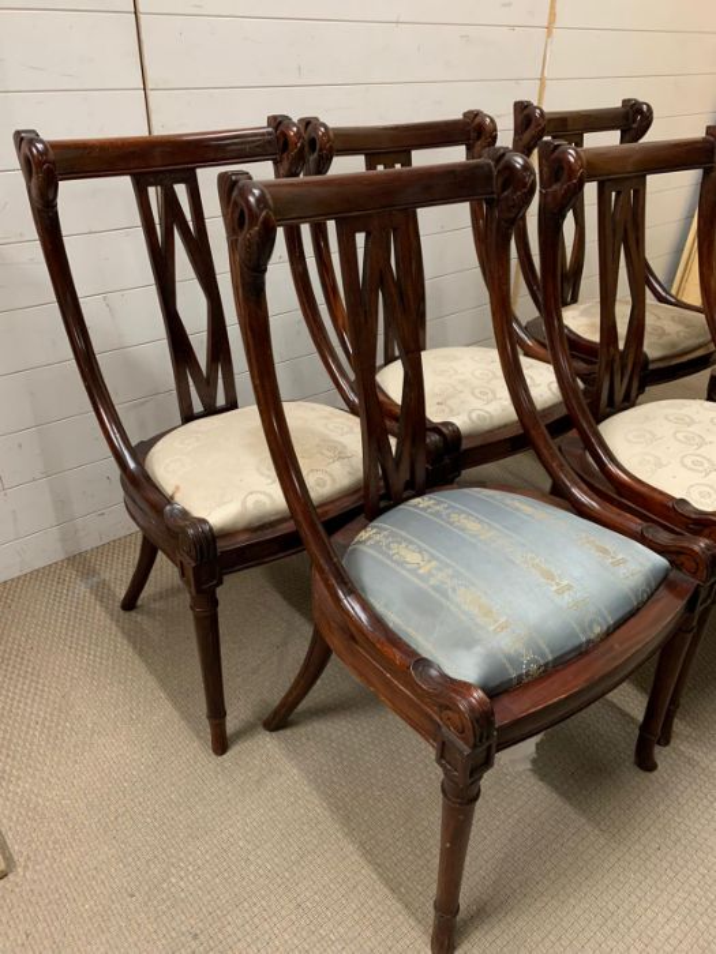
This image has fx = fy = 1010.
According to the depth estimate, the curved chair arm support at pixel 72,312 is 1.55 metres from the camera.
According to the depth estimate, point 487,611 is 1.31 metres from the camera.
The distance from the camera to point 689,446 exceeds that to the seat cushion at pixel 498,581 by 0.29 metres.
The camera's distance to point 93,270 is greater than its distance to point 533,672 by 0.63 metres.
